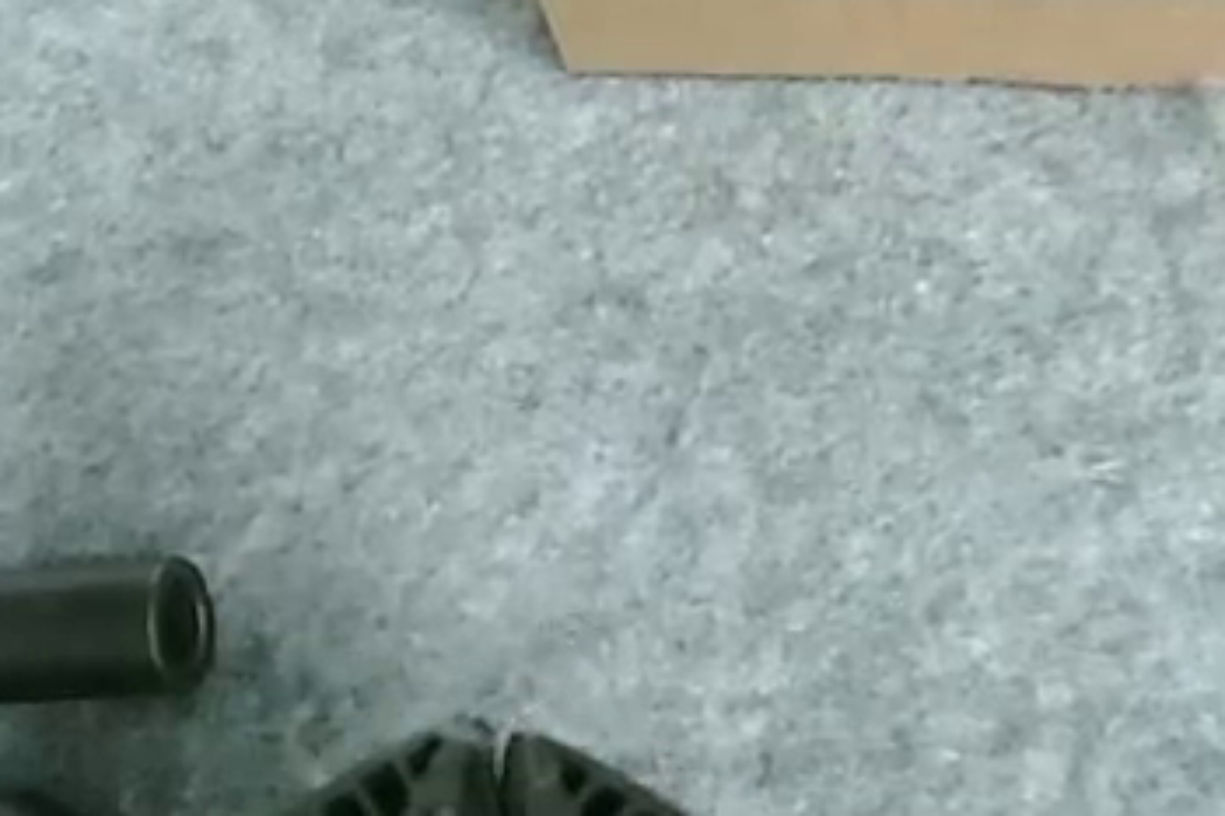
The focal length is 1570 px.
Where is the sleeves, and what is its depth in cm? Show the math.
Pixel: (68, 628)
Edge pixels: (58, 562), (66, 699)
Size in the image = sqrt((66 - 58)^2 + (699 - 562)^2) = 137 px
True size ≈ 1.7 cm
Distance = focal length * true size / size in the image = 1570 * 1.7 / 137 = 19.5 cm
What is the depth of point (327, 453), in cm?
21.5
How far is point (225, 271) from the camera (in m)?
0.231
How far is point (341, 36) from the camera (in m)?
0.245
